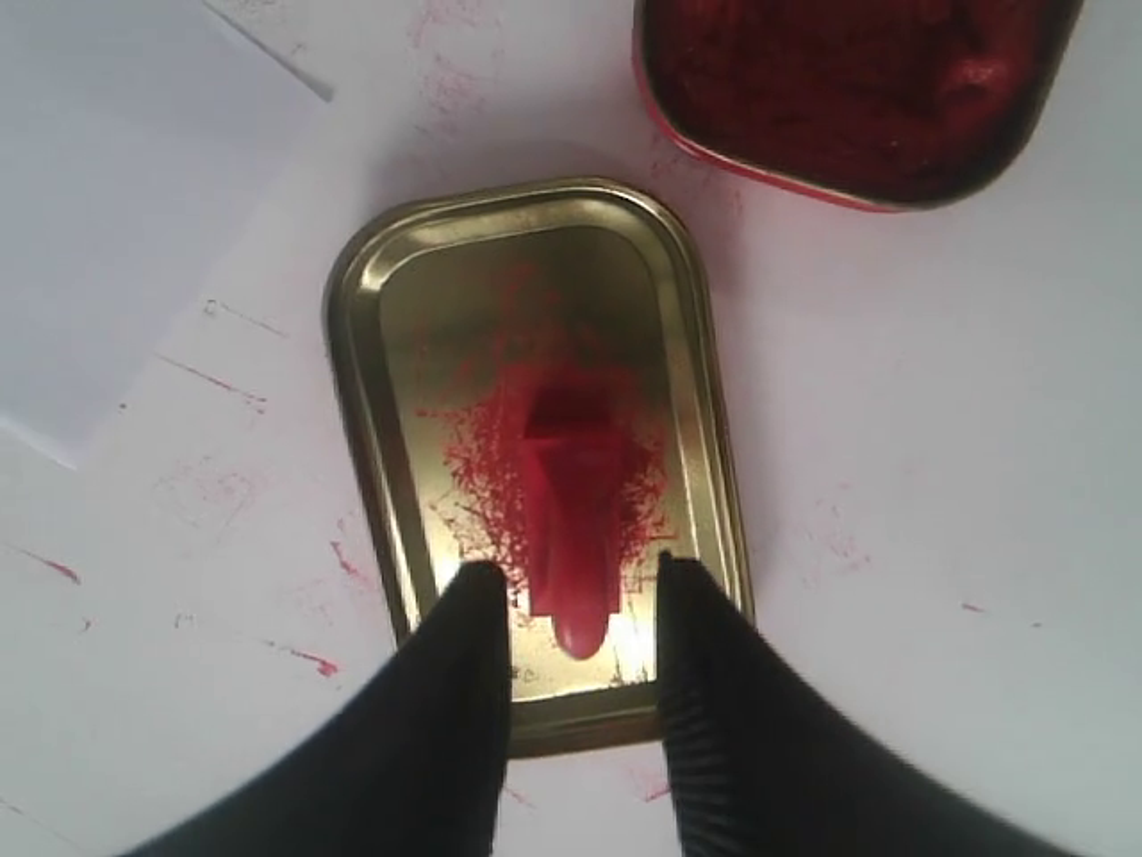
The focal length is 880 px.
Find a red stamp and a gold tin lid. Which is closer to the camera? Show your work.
Red stamp: at (575, 516), depth: about 17.9 cm
Gold tin lid: at (357, 357), depth: about 20.0 cm
Compare the depths: 17.9 < 20.0
Closer: red stamp
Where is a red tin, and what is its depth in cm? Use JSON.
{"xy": [839, 88], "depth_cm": 18.3}
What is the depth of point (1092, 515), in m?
0.21
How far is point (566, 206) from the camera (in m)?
0.19
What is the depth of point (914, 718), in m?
0.22
